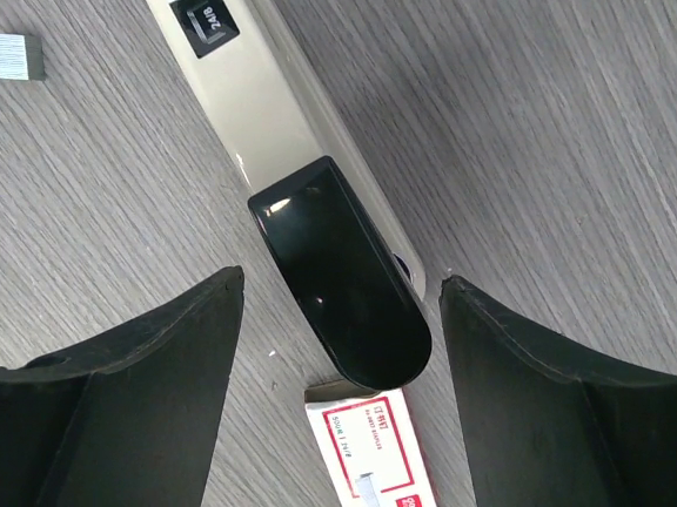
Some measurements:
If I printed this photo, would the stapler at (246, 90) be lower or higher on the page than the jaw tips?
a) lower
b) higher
b
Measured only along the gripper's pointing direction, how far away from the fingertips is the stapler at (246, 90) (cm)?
2.0 cm
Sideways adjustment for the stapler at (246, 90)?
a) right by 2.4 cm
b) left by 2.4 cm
b
